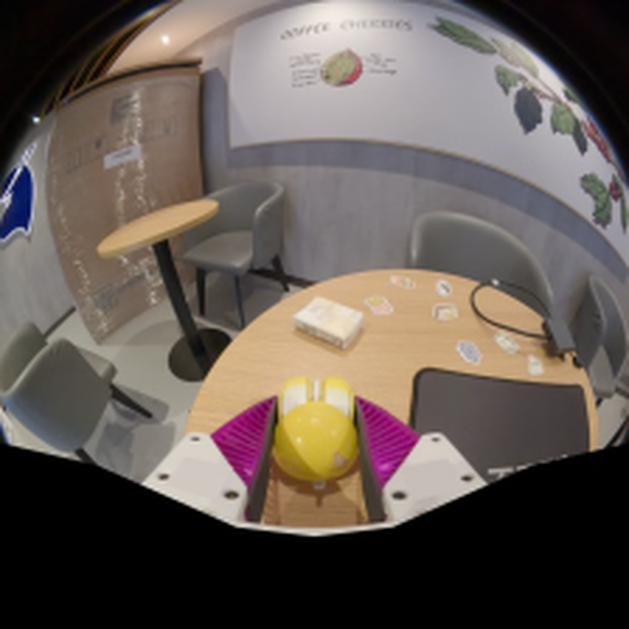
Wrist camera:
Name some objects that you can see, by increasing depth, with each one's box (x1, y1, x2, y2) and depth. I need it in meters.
1. sticker: [458, 340, 483, 365], 0.249 m
2. sticker: [494, 331, 519, 354], 0.256 m
3. small round wooden table: [185, 270, 598, 528], 0.293 m
4. sticker: [432, 303, 458, 320], 0.310 m
5. sticker: [365, 295, 393, 314], 0.320 m
6. sticker: [435, 278, 452, 298], 0.358 m
7. sticker: [390, 275, 416, 289], 0.368 m
8. gray chair: [407, 211, 553, 314], 0.854 m
9. small round wooden table: [98, 199, 230, 382], 1.217 m
10. gray chair: [180, 183, 289, 329], 1.528 m

